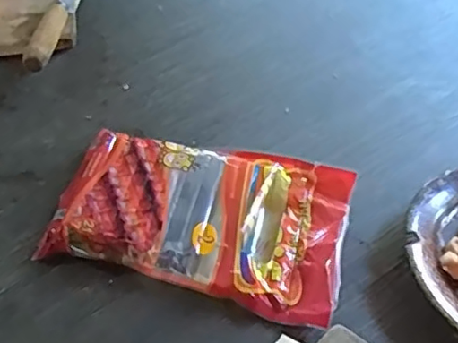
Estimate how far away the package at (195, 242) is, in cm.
48.6
